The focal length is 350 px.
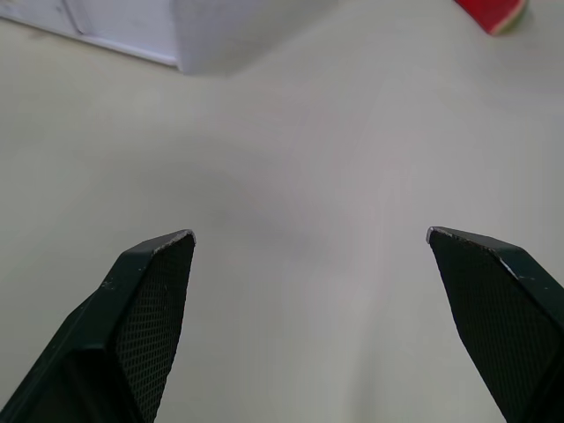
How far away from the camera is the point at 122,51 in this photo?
33.5cm

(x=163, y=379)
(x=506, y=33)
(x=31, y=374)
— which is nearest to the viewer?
(x=31, y=374)

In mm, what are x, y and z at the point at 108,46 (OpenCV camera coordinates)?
(-169, -156, 336)

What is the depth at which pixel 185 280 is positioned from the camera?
0.092 m

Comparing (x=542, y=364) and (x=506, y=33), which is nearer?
(x=542, y=364)

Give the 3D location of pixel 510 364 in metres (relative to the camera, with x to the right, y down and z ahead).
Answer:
(0.044, 0.031, 0.067)

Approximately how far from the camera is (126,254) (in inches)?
2.87

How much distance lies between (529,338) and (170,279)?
0.241 ft

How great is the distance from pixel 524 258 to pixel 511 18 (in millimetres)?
433

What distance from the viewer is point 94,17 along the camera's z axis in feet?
1.051

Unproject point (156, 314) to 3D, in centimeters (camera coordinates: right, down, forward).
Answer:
(-2.6, 2.2, 7.1)

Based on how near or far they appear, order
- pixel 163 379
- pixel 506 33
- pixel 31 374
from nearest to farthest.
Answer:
pixel 31 374 → pixel 163 379 → pixel 506 33

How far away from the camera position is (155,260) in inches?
2.87

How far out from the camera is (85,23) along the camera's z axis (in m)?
0.331

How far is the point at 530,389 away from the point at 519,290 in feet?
0.057

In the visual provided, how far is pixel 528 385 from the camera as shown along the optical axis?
6.3 centimetres

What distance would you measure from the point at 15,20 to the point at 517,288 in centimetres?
49.2

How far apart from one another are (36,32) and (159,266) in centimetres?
41.7

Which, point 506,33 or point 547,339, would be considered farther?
point 506,33

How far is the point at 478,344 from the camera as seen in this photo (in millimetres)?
78

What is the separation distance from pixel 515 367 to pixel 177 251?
77mm

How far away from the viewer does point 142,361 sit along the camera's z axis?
64mm

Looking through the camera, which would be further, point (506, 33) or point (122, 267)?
point (506, 33)
